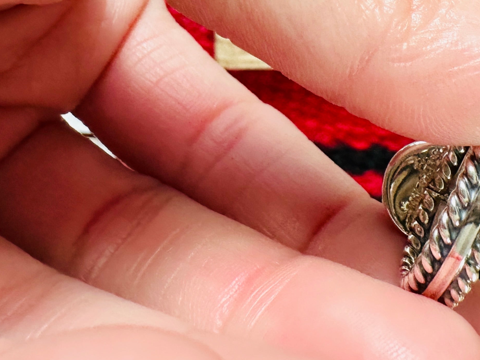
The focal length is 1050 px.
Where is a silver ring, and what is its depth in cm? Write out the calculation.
Location: (454, 212)
Endpoints: (425, 295), (477, 147)
Apparent size = sqrt((477 - 425)**2 + (295 - 147)**2) = 157 px
True size ~ 2.2 cm
Depth = focal length * true size / apparent size = 1050 * 2.2 / 157 = 14.7 cm
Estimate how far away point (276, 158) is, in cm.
17.4
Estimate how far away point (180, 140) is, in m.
0.177
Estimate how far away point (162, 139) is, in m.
0.179
